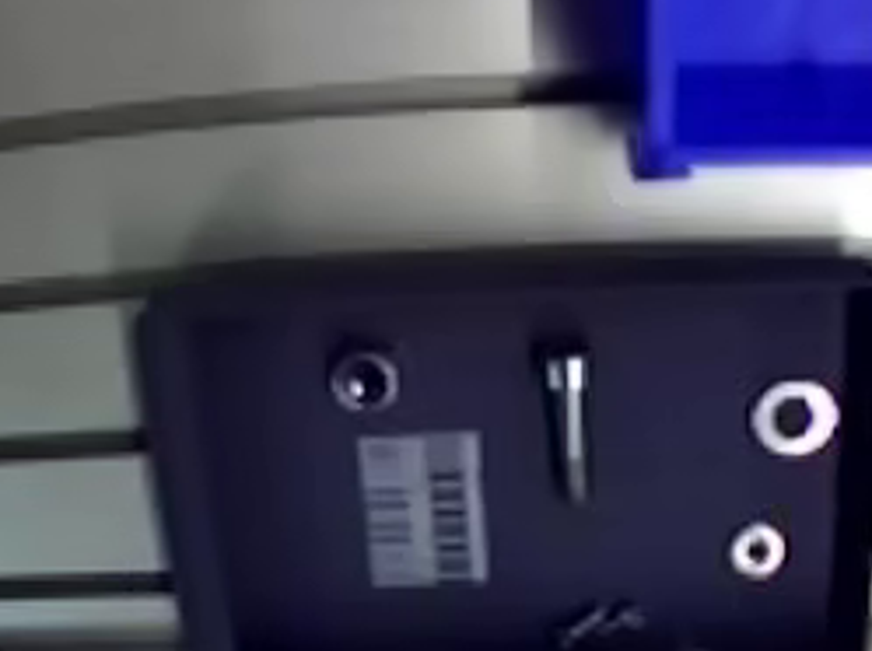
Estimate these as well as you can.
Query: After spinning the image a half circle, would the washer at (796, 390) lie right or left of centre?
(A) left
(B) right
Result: (A) left
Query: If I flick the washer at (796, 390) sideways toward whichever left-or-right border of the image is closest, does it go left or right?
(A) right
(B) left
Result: (A) right
